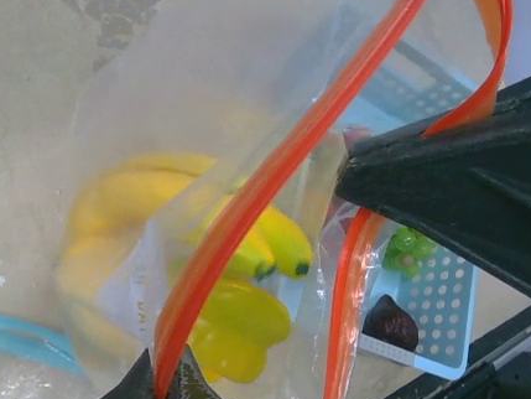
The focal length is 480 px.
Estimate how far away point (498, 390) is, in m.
0.530
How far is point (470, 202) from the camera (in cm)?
13.8
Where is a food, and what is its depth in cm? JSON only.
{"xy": [388, 324], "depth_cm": 45.1}
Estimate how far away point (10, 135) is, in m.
0.357
